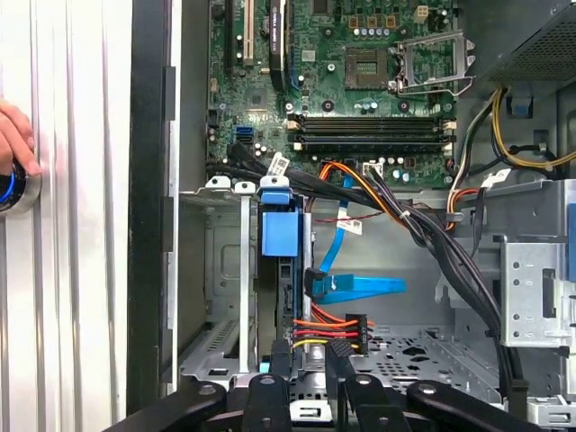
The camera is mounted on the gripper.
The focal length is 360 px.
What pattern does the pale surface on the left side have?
Vertical ridges or grooves
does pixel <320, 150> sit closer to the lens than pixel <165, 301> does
No
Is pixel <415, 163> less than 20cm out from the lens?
No
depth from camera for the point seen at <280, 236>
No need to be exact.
~21cm
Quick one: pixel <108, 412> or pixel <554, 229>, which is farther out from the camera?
Pixel <108, 412>
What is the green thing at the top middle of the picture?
A computer motherboard
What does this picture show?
An opened desktop computer case seen from above, with a green circuit board, bundled cables and blue plastic parts inside, and a person's hand at the left edge.
